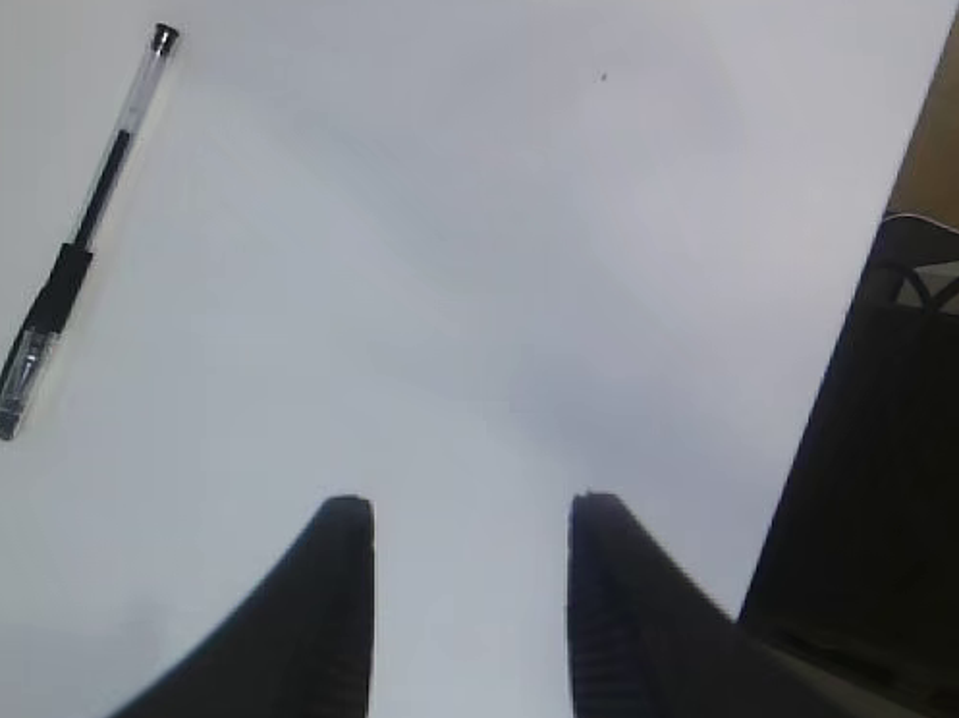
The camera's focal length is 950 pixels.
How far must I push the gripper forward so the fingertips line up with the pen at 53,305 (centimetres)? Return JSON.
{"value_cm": 19.9}
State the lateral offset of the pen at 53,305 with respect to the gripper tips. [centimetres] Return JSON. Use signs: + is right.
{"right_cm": -13.9}
